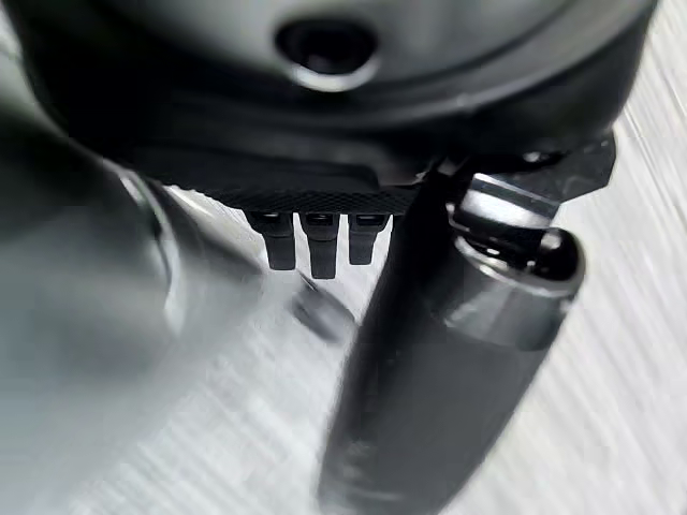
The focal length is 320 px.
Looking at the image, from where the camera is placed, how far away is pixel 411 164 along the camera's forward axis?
5.9 cm

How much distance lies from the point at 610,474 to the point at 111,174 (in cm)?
92.8

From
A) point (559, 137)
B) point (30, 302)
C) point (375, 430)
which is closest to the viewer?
point (559, 137)

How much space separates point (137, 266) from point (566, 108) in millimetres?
155

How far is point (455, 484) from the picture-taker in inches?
2.97

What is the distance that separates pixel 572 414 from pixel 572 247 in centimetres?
71.5

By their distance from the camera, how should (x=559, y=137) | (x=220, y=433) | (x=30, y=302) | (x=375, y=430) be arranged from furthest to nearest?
(x=220, y=433) > (x=30, y=302) > (x=375, y=430) > (x=559, y=137)

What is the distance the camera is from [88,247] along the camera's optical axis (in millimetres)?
113

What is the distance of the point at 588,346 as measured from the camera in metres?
0.582

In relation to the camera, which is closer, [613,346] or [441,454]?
[441,454]

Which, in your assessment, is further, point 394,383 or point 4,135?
point 4,135

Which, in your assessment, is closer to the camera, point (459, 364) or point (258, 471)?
point (459, 364)

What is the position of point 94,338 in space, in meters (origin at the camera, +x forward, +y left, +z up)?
(0.126, 0.102, -0.026)

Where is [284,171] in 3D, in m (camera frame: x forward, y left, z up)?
(0.062, 0.014, 0.019)

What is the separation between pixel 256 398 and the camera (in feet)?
1.754

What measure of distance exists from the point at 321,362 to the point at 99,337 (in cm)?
42.1

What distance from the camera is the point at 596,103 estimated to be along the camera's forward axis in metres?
0.048

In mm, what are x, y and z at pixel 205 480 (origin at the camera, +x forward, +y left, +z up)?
(564, 263, -364)

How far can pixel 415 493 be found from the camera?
7.7 centimetres

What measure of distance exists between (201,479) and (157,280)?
573 mm

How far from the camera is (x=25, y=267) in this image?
9.4 centimetres

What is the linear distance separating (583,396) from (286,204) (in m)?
0.723

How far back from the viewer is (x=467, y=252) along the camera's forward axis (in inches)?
2.14
